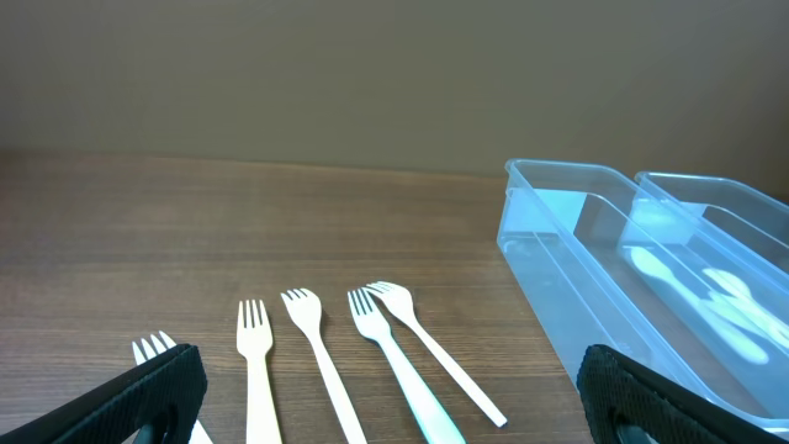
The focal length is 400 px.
<question>Which way, right or left, should the container seen at x=625, y=275 be shifted to be centred horizontally in the image?</question>
<answer>left</answer>
<question>vertically in the picture, does the fork seen at x=434, y=423 go down or up to reach the container seen at x=625, y=275?</question>
<answer>up</answer>
<question>Imagine someone sliding the fork seen at x=434, y=423 over to the container seen at x=625, y=275. Right or left, in the image?</question>
<answer>right</answer>
